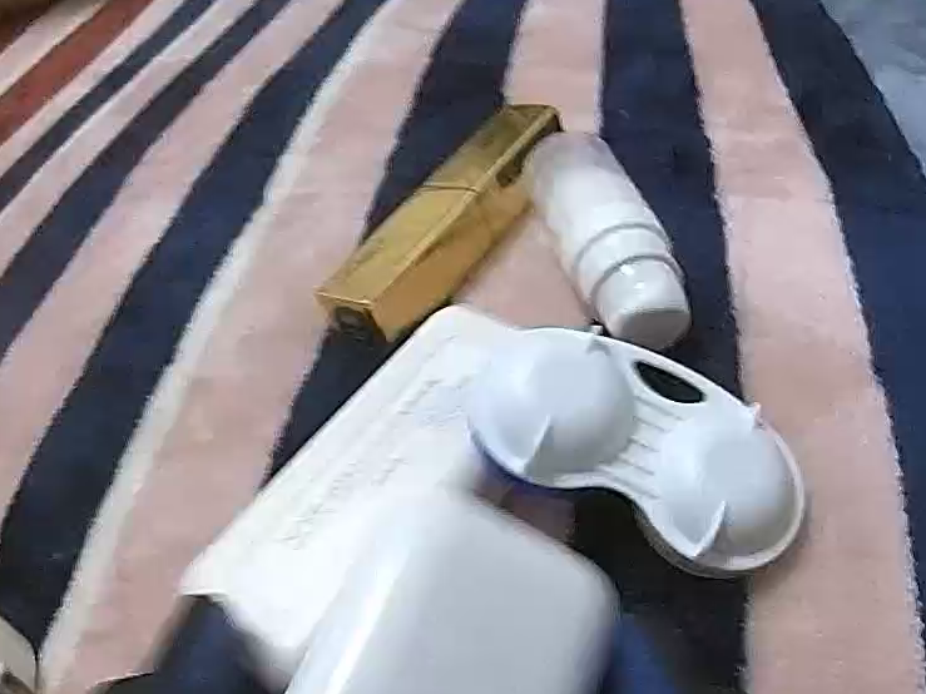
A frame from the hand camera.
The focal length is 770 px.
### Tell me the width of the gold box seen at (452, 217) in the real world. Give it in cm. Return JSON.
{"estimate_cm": 2.7}

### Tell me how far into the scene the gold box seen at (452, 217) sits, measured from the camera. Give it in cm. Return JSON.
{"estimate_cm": 18.4}

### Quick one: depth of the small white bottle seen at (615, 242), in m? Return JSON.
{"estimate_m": 0.156}

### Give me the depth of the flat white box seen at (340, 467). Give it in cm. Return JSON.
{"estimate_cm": 13.9}

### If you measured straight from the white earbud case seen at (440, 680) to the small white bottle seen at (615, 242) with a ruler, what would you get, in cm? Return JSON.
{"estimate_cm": 10.0}

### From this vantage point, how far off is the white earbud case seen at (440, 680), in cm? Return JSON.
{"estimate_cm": 10.1}

